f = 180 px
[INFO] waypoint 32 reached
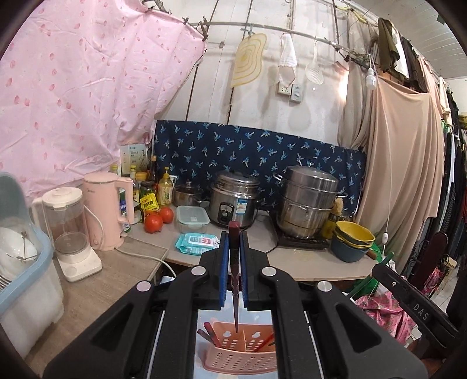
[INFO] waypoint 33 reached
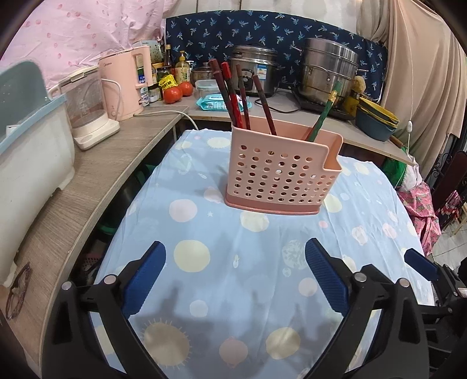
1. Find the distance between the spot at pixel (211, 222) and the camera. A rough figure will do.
about 0.29 metres
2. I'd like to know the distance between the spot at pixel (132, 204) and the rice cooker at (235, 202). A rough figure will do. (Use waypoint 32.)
about 0.47 metres
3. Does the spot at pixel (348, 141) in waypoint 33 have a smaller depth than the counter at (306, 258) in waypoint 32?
yes
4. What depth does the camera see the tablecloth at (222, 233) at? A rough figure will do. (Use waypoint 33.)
about 0.27 metres
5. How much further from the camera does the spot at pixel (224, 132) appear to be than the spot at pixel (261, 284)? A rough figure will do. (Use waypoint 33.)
about 0.30 metres
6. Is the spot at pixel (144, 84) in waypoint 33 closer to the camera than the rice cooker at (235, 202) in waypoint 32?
yes
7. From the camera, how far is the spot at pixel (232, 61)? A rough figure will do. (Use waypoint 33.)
about 0.70 metres
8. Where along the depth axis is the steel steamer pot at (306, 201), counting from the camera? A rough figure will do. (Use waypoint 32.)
about 0.74 metres
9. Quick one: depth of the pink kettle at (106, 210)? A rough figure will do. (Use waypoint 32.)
about 0.45 metres
